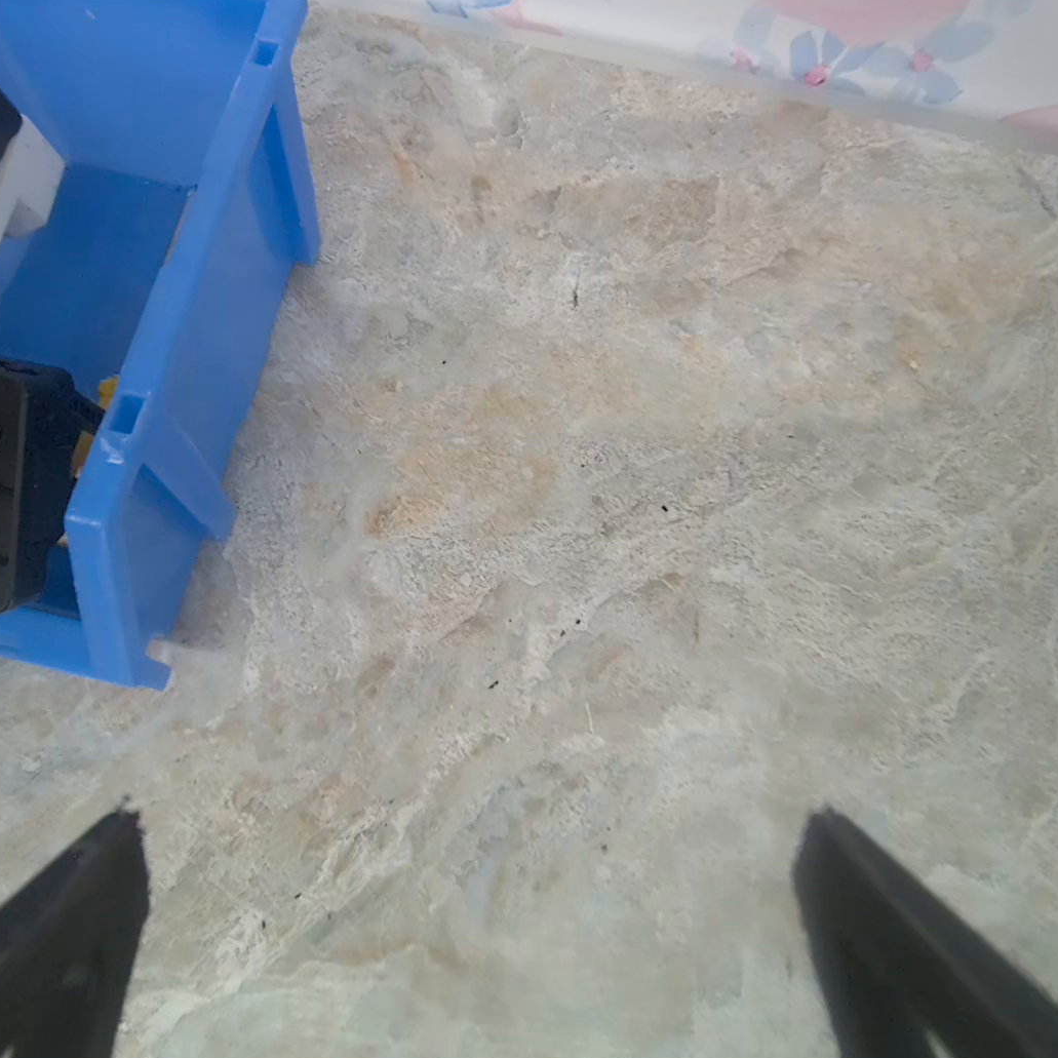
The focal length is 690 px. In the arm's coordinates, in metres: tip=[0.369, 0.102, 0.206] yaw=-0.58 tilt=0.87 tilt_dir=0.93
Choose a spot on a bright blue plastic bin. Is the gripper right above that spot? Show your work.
Bright blue plastic bin: pixel (140, 49)
Spot straight below the gripper: (437, 793)
Offset right in the image ≈ -0.129 m
Offset up in the image ≈ 0.267 m
Image right, in the arm's axes = (cos(yaw), sin(yaw)) = (cos(-0.58), sin(-0.58)) = (0.836, -0.548)
Image up, in the arm's axes = (-sin(yaw), cos(yaw)) = (0.548, 0.836)
Move = offset right * image right + offset up * image up = -0.129 * (0.836, -0.548) + 0.267 * (0.548, 0.836) = (0.038, 0.294) m
New position = tip + move = (0.369, 0.102) + (0.038, 0.294) = (0.407, 0.396) m
Distance to move = sqrt(0.038^2 + 0.294^2) = 0.296 m
Lined up (within 0.02 m)? 0.296 >= 0.02, so no
